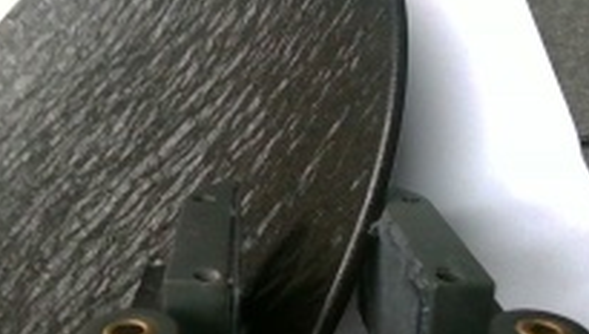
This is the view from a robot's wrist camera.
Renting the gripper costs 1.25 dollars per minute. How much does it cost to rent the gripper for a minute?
It costs 1.25 dollars per minute.
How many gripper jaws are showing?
Two jaws
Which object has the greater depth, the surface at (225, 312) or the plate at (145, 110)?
plate at (145, 110)
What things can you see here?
A dark textured plate-like object, two gripper jaws, a white surface and a grey area
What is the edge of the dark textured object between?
Its edge is between the two jaws of the gripper.
